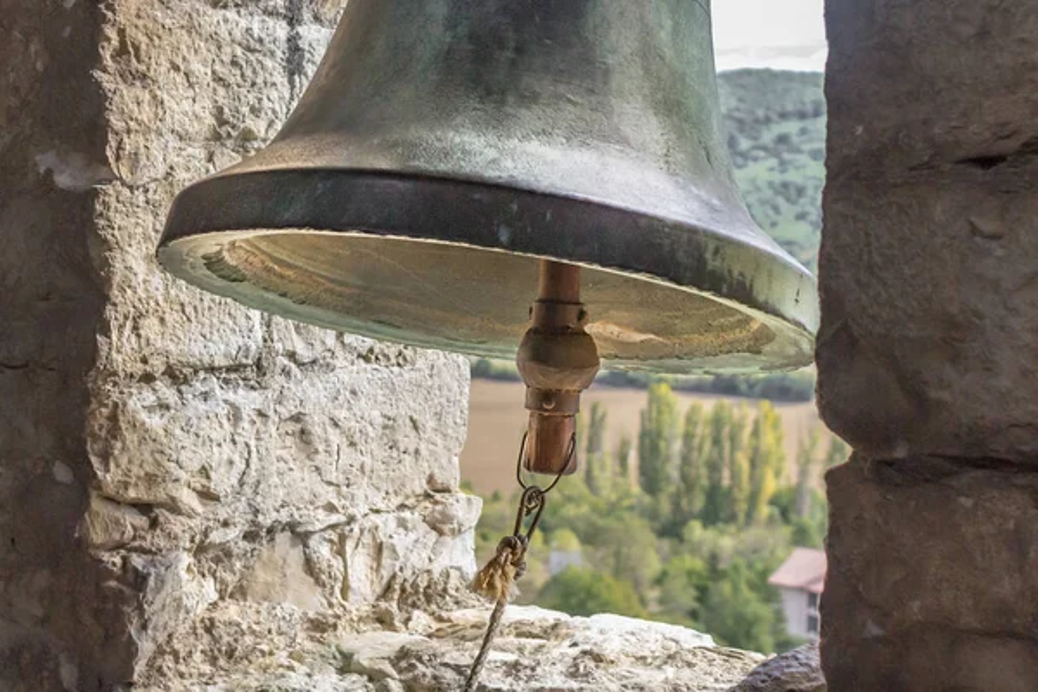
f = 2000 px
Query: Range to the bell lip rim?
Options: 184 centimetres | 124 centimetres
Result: 184 centimetres
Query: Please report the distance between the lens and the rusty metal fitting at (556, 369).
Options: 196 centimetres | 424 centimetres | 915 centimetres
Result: 196 centimetres
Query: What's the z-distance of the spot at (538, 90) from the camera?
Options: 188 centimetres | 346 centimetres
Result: 188 centimetres
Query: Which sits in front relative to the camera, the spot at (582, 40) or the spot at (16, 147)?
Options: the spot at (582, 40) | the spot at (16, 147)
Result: the spot at (582, 40)
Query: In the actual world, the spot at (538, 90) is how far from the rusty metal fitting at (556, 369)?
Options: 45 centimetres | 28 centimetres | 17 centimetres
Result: 28 centimetres
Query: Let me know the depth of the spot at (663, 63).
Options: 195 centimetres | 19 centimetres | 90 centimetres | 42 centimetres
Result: 195 centimetres
